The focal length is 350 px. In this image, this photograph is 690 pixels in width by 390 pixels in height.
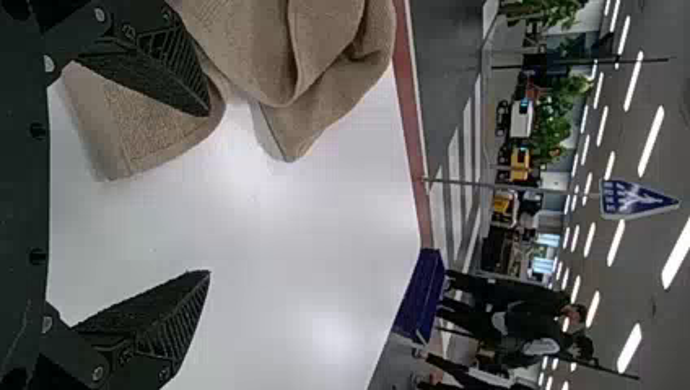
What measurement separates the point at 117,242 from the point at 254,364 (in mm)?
198

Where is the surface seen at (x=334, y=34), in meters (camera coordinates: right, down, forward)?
(-0.009, -0.134, 0.296)

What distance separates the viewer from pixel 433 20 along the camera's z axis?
342.3 centimetres

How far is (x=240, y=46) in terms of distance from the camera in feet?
0.871

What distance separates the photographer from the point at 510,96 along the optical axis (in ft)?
28.626

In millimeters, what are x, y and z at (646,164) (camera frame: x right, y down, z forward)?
(5015, -477, 5798)

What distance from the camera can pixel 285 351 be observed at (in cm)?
39.4

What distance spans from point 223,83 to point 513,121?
8584mm

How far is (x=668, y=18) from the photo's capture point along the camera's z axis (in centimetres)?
564.3

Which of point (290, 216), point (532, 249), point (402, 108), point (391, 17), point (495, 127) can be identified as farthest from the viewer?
point (532, 249)

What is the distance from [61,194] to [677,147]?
255.40 inches

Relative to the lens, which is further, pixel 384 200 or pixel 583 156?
pixel 583 156

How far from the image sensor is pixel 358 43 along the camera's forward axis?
12.74 inches

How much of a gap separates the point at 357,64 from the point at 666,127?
22.344 feet

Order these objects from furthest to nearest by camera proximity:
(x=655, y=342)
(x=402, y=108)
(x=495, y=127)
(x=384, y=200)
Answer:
(x=495, y=127)
(x=655, y=342)
(x=402, y=108)
(x=384, y=200)

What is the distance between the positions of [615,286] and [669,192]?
2157 millimetres

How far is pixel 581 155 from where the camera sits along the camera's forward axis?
10022 millimetres

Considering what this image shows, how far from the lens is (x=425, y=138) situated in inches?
140.73

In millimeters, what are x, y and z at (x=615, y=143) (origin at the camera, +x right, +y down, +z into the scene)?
(5879, -1083, 7576)

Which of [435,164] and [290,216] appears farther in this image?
[435,164]

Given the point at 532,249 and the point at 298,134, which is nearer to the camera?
the point at 298,134

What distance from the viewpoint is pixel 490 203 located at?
8.426m

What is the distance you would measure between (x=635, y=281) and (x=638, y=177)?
1.867 meters
